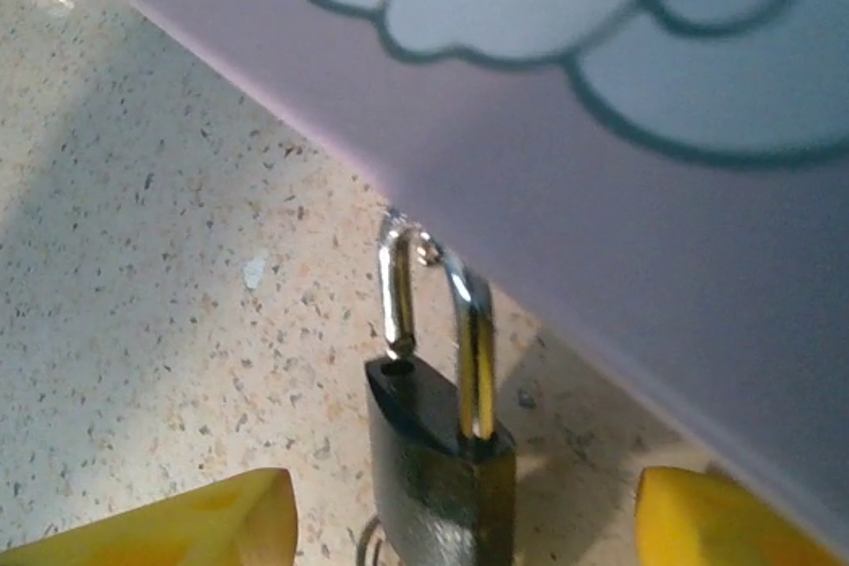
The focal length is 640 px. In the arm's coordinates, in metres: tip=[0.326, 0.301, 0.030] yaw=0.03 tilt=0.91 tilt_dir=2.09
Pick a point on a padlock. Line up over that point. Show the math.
Padlock: at (445, 500)
Going straight down, the gripper lands at: (464, 501)
Gap right in the image: about 0.002 m
Gap up in the image: about 0.001 m
Image right, in the arm's axes = (cos(yaw), sin(yaw)) = (cos(0.03), sin(0.03)) = (1.000, 0.030)
Image up, in the arm's axes = (-sin(yaw), cos(yaw)) = (-0.030, 1.000)
Move = gap right * image right + gap up * image up = 0.002 * (1.000, 0.030) + 0.001 * (-0.030, 1.000) = (0.002, 0.001) m
New position = tip + move = (0.326, 0.301) + (0.002, 0.001) = (0.328, 0.302) m
Length of the move = sqrt(0.002^2 + 0.001^2) = 0.002 m
Lined up before moving (within 0.02 m)? 0.002 < 0.02, so yes
